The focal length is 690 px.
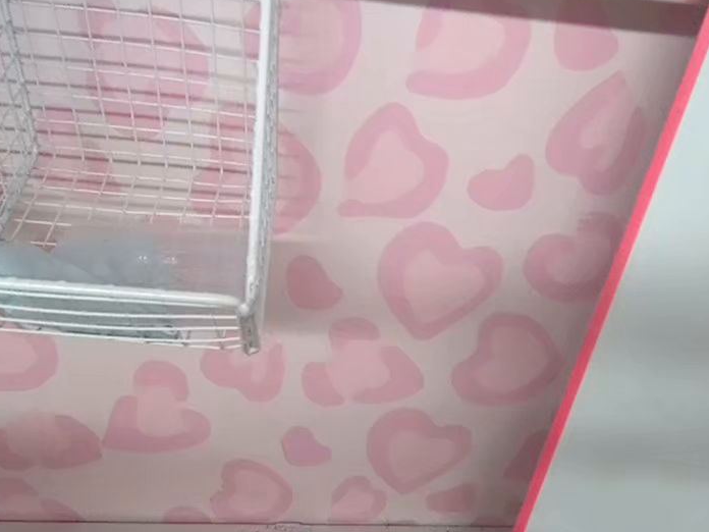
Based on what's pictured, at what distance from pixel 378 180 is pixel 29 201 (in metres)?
0.188

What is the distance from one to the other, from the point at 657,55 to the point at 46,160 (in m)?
0.322

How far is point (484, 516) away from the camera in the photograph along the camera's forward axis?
511 millimetres

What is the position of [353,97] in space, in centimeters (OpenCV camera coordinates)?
(0.1, -8.1, 35.8)

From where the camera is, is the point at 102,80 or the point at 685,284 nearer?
the point at 685,284

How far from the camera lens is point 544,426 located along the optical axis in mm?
472

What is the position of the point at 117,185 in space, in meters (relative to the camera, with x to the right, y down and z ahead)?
(-0.127, -0.040, 0.380)

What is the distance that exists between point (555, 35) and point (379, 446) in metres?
0.277

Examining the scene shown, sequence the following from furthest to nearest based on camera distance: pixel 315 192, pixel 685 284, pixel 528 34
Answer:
pixel 315 192
pixel 528 34
pixel 685 284

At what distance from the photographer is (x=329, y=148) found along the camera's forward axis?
1.218ft

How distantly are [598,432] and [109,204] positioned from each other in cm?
28.5

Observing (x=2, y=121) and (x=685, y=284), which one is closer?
(x=685, y=284)

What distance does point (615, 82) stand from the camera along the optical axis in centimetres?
35.4

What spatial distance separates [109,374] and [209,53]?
0.205m

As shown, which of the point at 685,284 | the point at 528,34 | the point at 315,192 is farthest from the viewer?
the point at 315,192

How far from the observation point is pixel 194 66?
1.150 ft

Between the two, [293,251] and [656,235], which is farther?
[293,251]

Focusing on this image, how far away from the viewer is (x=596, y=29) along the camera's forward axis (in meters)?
0.341

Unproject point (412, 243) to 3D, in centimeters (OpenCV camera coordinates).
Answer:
(3.5, -1.2, 40.0)

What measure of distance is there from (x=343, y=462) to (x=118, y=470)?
6.16 inches

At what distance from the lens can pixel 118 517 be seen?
0.502 metres

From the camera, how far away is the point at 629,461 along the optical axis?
33.8 centimetres

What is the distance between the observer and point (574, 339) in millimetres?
435
